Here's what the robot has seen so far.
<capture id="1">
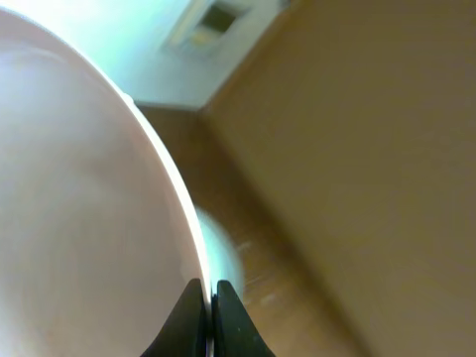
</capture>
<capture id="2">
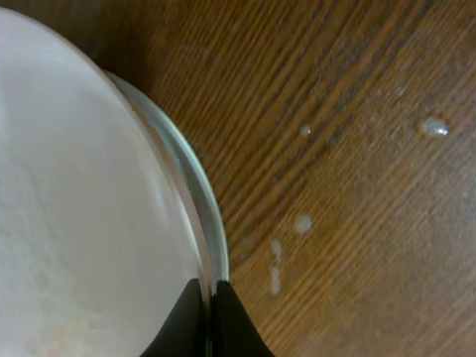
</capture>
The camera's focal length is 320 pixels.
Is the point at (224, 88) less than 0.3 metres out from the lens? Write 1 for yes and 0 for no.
1
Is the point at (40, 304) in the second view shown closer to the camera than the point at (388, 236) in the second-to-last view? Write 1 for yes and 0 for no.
1
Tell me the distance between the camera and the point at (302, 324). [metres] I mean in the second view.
0.146 metres
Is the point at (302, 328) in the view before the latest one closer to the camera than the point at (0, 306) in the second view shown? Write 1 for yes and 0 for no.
0
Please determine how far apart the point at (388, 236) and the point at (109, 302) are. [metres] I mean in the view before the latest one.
0.628 metres
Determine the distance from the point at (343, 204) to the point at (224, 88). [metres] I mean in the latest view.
0.071 metres
